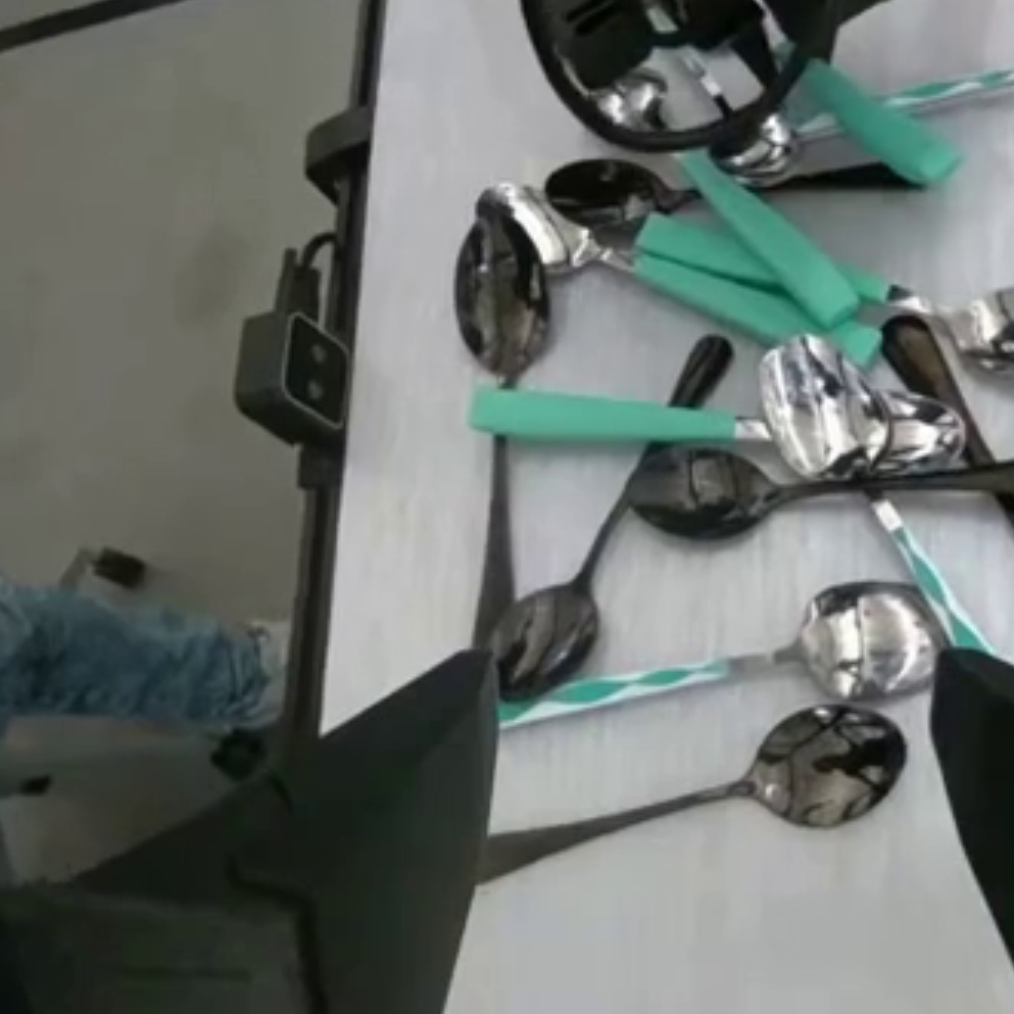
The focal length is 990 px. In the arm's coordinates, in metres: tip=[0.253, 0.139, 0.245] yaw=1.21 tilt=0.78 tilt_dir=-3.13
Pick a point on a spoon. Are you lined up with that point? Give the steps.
Spoon: at (819, 776)
Spot straight below the gripper: (902, 822)
Error right in the picture: about -0.025 m
Error up in the picture: about 0.014 m
Picture right, in the arm's axes = (cos(yaw), sin(yaw)) = (cos(1.21), sin(1.21)) = (0.353, 0.936)
Picture up, in the arm's axes = (-sin(yaw), cos(yaw)) = (-0.936, 0.353)
Move = error right * picture right + error up * picture up = -0.025 * (0.353, 0.936) + 0.014 * (-0.936, 0.353) = (-0.022, -0.018) m
Target = tip + move = (0.253, 0.139) + (-0.022, -0.018) = (0.231, 0.121) m
Distance to move = sqrt((-0.022)^2 + (-0.018)^2) = 0.028 m
Lined up (within 0.02 m)? 0.028 >= 0.02, so no
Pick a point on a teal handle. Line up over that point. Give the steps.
Teal handle: at (813, 280)
Spot straight below the gripper: (902, 822)
Error right in the picture: about -0.014 m
Error up in the picture: about 0.201 m
Picture right, in the arm's axes = (cos(yaw), sin(yaw)) = (cos(1.21), sin(1.21)) = (0.353, 0.936)
Picture up, in the arm's axes = (-sin(yaw), cos(yaw)) = (-0.936, 0.353)
Move = error right * picture right + error up * picture up = -0.014 * (0.353, 0.936) + 0.201 * (-0.936, 0.353) = (-0.193, 0.058) m
Target = tip + move = (0.253, 0.139) + (-0.193, 0.058) = (0.060, 0.197) m
Distance to move = sqrt((-0.193)^2 + 0.058^2) = 0.202 m
Lined up already (within 0.02 m)? 0.202 >= 0.02, so no
